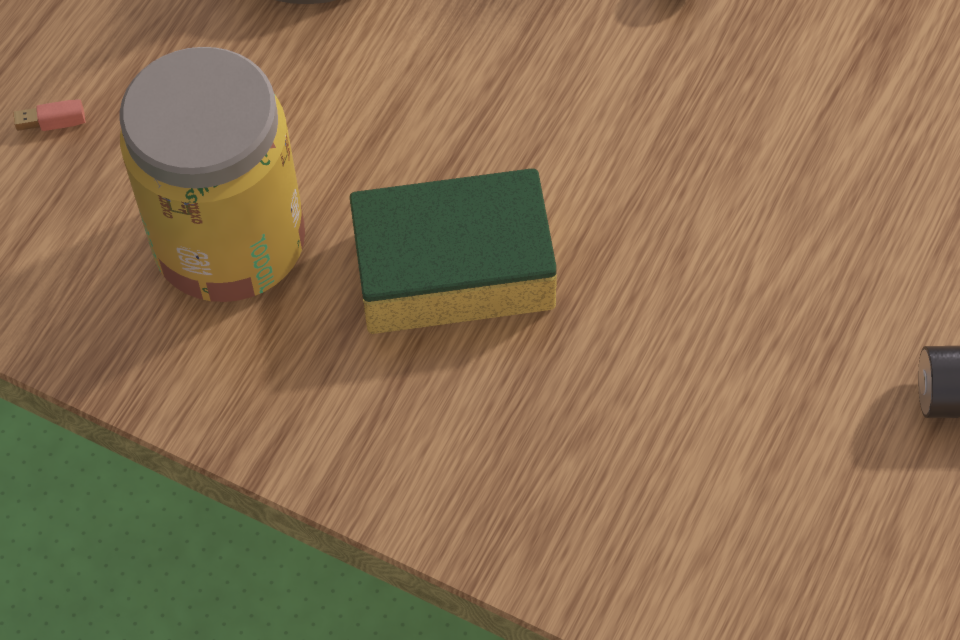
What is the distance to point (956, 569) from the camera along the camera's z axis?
89.8 cm

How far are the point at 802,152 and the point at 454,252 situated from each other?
7.59 inches

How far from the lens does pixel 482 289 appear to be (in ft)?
3.085

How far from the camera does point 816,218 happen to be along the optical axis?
990 millimetres

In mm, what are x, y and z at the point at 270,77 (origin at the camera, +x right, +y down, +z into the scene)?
(-108, -125, 1040)

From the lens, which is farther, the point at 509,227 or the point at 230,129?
the point at 509,227

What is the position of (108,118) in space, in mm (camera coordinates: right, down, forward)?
(-189, -102, 1029)

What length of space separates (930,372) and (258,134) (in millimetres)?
319

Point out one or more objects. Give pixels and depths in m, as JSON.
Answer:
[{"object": "sponge", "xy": [453, 250], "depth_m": 0.942}]

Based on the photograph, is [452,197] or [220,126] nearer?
[220,126]

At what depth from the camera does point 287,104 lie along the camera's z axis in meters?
1.031

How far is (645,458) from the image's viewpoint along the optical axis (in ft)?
3.044

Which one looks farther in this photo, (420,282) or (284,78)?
(284,78)

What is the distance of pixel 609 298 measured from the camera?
38.21 inches

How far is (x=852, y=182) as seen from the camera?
1.000 m

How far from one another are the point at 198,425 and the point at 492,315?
148 millimetres

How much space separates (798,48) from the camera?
104.2cm

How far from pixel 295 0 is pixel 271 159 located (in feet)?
0.599
